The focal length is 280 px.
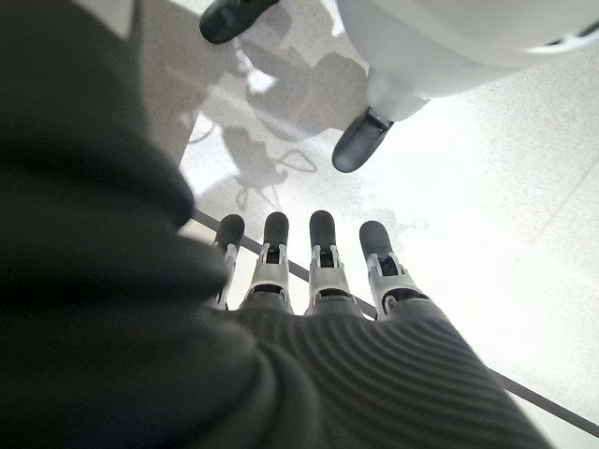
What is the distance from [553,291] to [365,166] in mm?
436

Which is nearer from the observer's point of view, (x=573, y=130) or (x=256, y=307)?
(x=256, y=307)

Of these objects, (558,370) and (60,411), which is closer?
(60,411)

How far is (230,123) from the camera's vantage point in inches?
22.38

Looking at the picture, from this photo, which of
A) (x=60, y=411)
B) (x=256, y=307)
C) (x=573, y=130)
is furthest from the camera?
(x=573, y=130)

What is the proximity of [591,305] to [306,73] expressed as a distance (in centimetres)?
70.7

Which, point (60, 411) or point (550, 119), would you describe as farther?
point (550, 119)

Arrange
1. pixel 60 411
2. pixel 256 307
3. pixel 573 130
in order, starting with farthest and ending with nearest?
pixel 573 130
pixel 256 307
pixel 60 411

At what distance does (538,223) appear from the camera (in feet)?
1.68

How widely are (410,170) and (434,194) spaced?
6.5 centimetres

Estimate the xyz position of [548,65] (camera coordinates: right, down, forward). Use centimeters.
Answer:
(46.0, -26.8, 45.6)

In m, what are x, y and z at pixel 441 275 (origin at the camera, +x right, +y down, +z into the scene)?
(0.333, 0.101, 0.559)

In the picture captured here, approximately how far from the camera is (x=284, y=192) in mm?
575

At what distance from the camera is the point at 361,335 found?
0.07 m

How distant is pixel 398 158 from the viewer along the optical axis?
534 millimetres

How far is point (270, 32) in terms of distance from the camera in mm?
523

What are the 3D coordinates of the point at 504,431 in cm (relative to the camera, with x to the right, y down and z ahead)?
(4.3, 3.9, 5.1)

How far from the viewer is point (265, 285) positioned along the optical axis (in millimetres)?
109

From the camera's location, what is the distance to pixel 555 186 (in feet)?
1.63

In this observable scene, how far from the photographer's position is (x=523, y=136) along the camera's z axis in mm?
489

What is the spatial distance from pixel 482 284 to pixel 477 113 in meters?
0.33

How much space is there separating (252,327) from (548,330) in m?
0.74

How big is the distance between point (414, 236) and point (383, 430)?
1.858 feet
